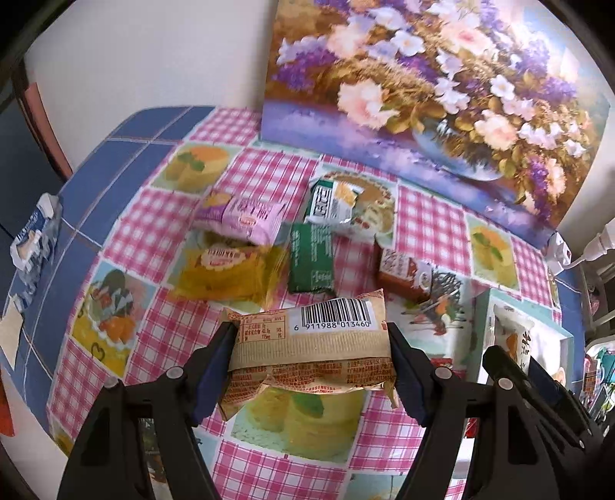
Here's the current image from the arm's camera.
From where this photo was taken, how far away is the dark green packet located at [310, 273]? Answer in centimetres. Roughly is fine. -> 23 cm
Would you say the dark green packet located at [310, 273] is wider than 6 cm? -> no
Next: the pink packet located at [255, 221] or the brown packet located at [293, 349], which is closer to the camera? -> the brown packet
